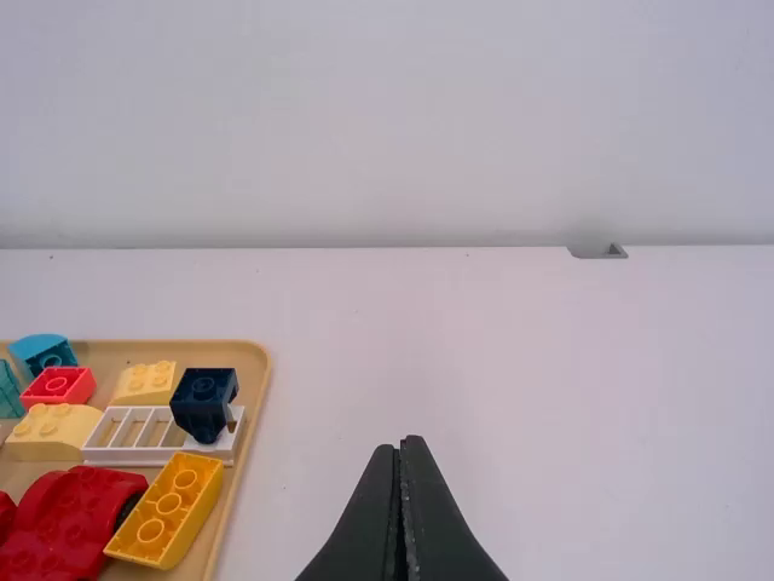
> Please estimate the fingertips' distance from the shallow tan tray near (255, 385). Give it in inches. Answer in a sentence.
The shallow tan tray near (255, 385) is 11.7 inches away.
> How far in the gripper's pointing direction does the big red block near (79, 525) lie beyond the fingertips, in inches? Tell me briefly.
Roughly 3.9 inches.
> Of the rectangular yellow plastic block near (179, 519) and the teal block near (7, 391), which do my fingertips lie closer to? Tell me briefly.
The nearer one: the rectangular yellow plastic block.
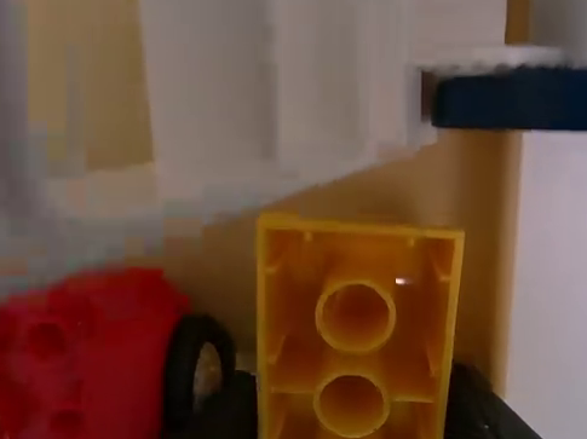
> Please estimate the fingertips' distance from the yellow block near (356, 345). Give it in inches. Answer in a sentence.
The yellow block near (356, 345) is 0.9 inches away.
